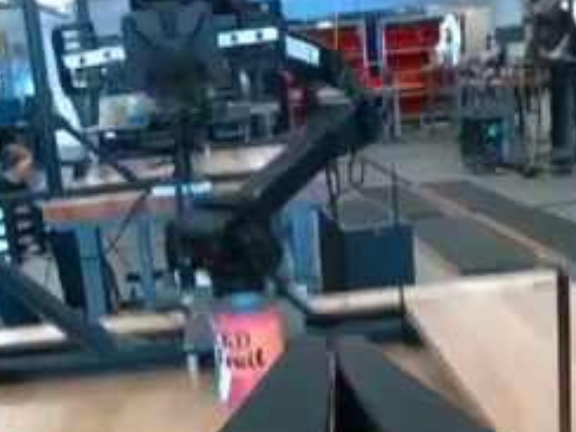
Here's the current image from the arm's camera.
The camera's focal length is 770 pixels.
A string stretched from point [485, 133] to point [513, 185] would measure 42 cm.
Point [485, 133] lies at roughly 486 cm from the camera.
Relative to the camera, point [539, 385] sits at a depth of 55 cm.
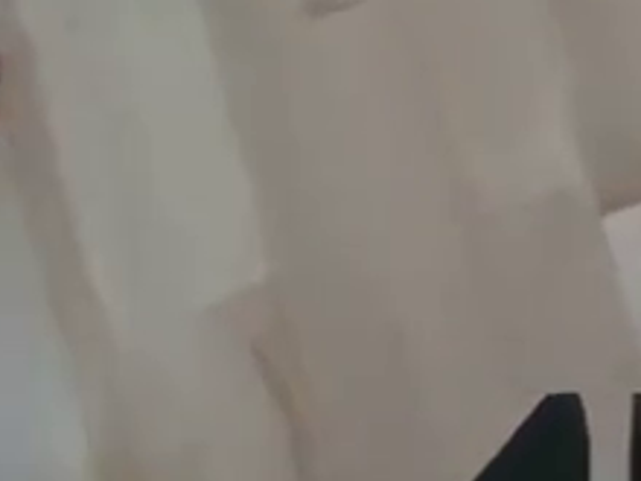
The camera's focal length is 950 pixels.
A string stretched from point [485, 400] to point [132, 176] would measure 19 cm.
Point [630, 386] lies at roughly 35 cm from the camera.
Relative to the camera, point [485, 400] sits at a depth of 37 cm.
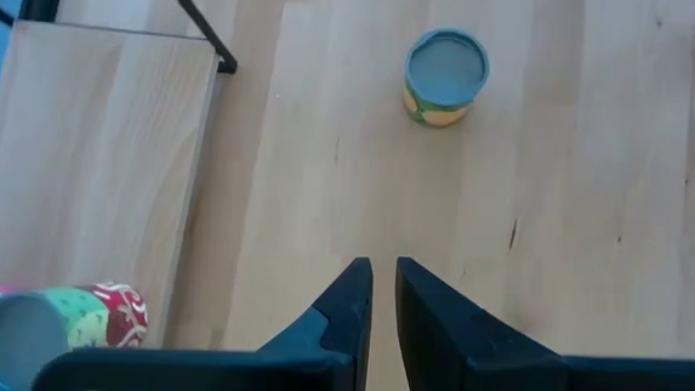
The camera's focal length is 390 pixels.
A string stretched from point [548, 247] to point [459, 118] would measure 14 cm.
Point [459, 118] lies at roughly 35 cm from the camera.
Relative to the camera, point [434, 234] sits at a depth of 35 cm.
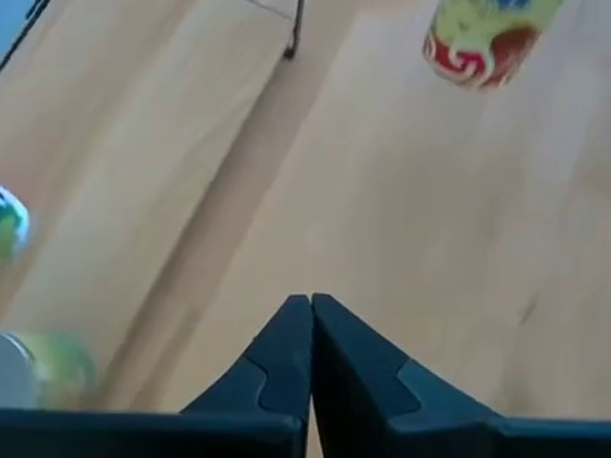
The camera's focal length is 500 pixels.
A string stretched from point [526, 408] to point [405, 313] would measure 12 cm.
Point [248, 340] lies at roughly 40 cm from the camera.
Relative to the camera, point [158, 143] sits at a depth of 38 cm.
